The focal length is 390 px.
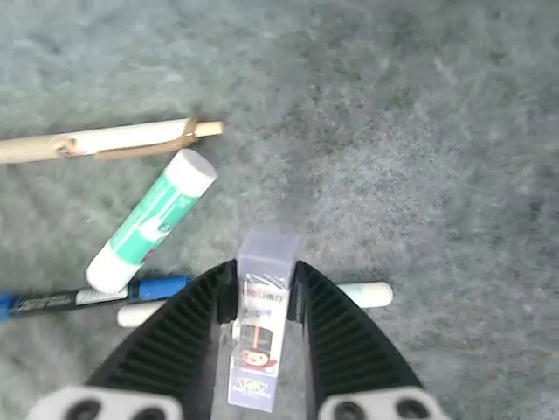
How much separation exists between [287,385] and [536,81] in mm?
187

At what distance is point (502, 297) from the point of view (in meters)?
0.187

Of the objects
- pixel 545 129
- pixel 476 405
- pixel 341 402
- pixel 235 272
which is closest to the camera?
pixel 341 402

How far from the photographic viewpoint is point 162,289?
7.93 inches

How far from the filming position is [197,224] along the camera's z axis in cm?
19.4

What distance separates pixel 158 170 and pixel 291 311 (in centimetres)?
10.0

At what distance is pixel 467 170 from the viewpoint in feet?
0.563

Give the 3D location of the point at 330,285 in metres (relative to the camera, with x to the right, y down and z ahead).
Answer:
(0.013, 0.023, 0.120)

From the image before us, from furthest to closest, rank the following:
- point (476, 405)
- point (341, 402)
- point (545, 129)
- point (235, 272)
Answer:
point (476, 405), point (545, 129), point (235, 272), point (341, 402)

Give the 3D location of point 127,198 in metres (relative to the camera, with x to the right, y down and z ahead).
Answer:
(-0.079, -0.006, 0.193)

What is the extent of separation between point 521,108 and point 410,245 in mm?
73

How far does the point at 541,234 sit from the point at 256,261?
0.133 meters

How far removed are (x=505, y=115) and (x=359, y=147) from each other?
0.060m

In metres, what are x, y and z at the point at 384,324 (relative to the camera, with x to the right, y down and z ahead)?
(0.049, 0.057, 0.198)

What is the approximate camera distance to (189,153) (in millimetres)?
174

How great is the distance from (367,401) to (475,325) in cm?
14.3

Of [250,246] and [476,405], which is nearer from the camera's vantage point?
[250,246]

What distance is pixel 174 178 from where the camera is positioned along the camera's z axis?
0.554 ft

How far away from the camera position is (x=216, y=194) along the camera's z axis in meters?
0.188

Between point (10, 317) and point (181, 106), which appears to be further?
point (10, 317)

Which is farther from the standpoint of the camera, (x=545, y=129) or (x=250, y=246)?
(x=545, y=129)

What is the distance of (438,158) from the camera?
17.1cm

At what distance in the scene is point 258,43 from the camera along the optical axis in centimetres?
16.5
